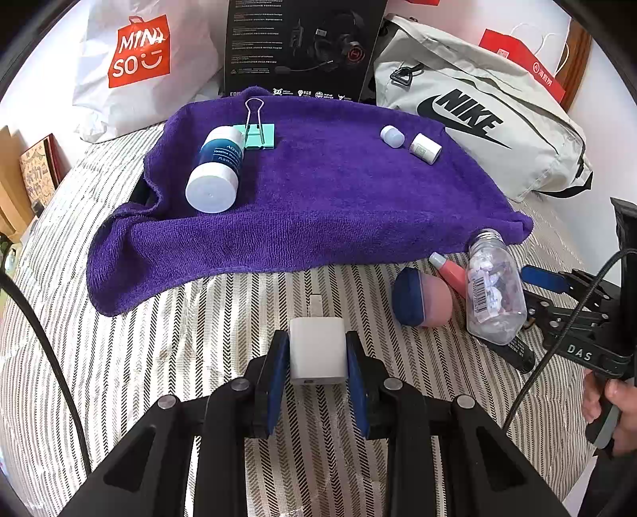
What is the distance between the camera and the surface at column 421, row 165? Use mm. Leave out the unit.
243

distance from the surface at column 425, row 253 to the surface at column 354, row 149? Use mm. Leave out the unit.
142

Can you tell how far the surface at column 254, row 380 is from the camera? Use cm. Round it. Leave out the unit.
8

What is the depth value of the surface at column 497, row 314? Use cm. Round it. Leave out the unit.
11

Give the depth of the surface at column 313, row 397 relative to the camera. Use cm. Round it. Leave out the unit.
11

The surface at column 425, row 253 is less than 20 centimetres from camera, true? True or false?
True

